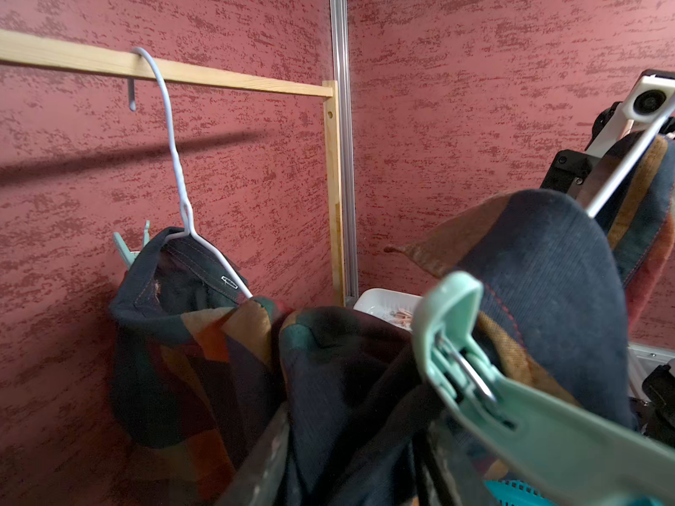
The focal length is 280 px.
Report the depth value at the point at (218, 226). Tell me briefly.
The point at (218, 226) has a depth from the camera of 49.8 cm.
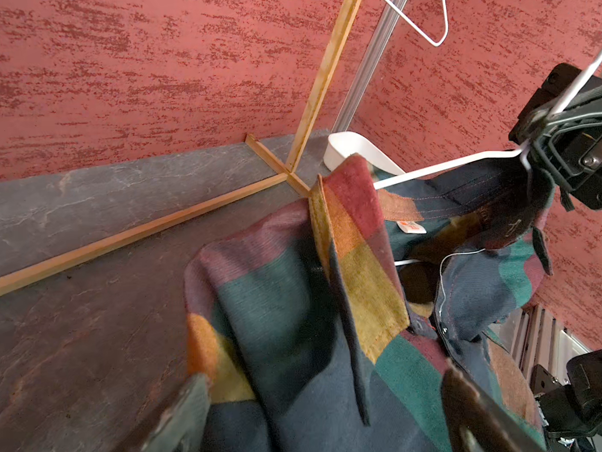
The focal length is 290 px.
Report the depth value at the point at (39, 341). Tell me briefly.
The point at (39, 341) has a depth from the camera of 32.1 cm.
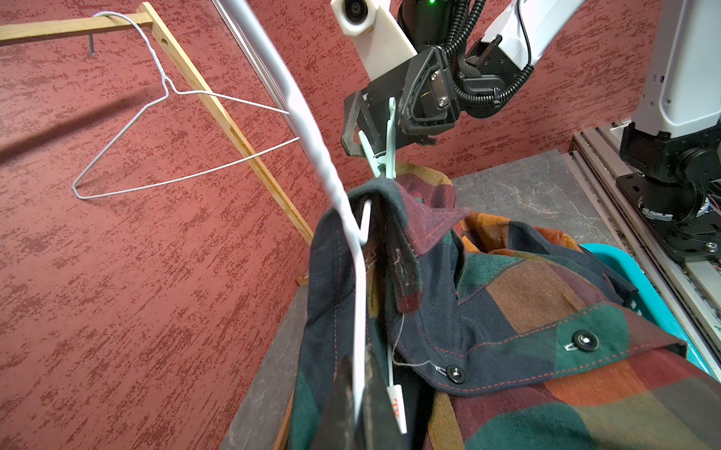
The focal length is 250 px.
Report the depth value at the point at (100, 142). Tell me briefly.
The point at (100, 142) has a depth from the camera of 42.6 cm.
